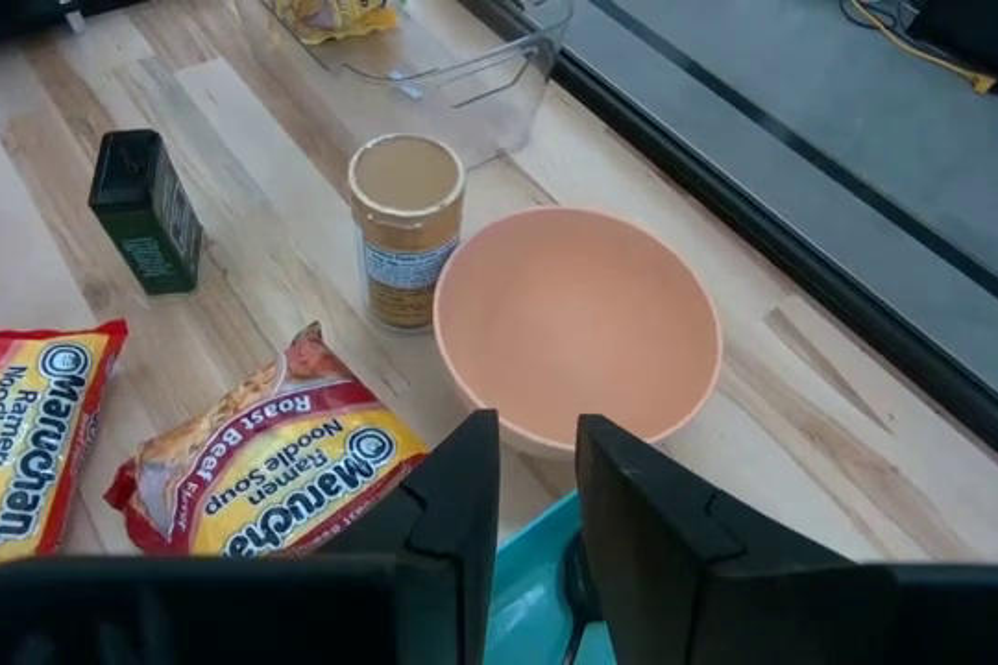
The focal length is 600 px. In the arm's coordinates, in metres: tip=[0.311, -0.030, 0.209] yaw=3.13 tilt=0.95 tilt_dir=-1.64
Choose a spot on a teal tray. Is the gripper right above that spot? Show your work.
Teal tray: at (531, 610)
Spot straight below the gripper: (470, 622)
Offset right in the image ≈ 0.029 m
Offset up in the image ≈ 0.005 m
Image right, in the arm's axes = (cos(yaw), sin(yaw)) = (cos(3.13), sin(3.13)) = (-1.000, 0.012)
Image up, in the arm's axes = (-sin(yaw), cos(yaw)) = (-0.012, -1.000)
Move = offset right * image right + offset up * image up = 0.029 * (-1.000, 0.012) + 0.005 * (-0.012, -1.000) = (-0.029, -0.005) m
Goal = tip + move = (0.311, -0.030) + (-0.029, -0.005) = (0.282, -0.035) m
Length of the move = sqrt((-0.029)^2 + (-0.005)^2) = 0.029 m
Lined up (within 0.02 m)? 0.029 >= 0.02, so no
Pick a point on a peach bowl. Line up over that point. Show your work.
Peach bowl: at (577, 320)
Spot straight below the gripper: (470, 622)
Offset right in the image ≈ 0.062 m
Offset up in the image ≈ 0.169 m
Image right, in the arm's axes = (cos(yaw), sin(yaw)) = (cos(3.13), sin(3.13)) = (-1.000, 0.012)
Image up, in the arm's axes = (-sin(yaw), cos(yaw)) = (-0.012, -1.000)
Move = offset right * image right + offset up * image up = 0.062 * (-1.000, 0.012) + 0.169 * (-0.012, -1.000) = (-0.064, -0.168) m
Goal = tip + move = (0.311, -0.030) + (-0.064, -0.168) = (0.247, -0.198) m
Length of the move = sqrt((-0.064)^2 + (-0.168)^2) = 0.180 m
Lined up to begin with (within 0.02 m)? 0.180 >= 0.02, so no
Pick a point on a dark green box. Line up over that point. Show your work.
Dark green box: at (141, 205)
Spot straight below the gripper: (470, 622)
Offset right in the image ≈ -0.181 m
Offset up in the image ≈ 0.184 m
Image right, in the arm's axes = (cos(yaw), sin(yaw)) = (cos(3.13), sin(3.13)) = (-1.000, 0.012)
Image up, in the arm's axes = (-sin(yaw), cos(yaw)) = (-0.012, -1.000)
Move = offset right * image right + offset up * image up = -0.181 * (-1.000, 0.012) + 0.184 * (-0.012, -1.000) = (0.179, -0.186) m
Goal = tip + move = (0.311, -0.030) + (0.179, -0.186) = (0.490, -0.216) m
Length of the move = sqrt(0.179^2 + (-0.186)^2) = 0.258 m
Lined up to begin with (within 0.02 m)? 0.258 >= 0.02, so no
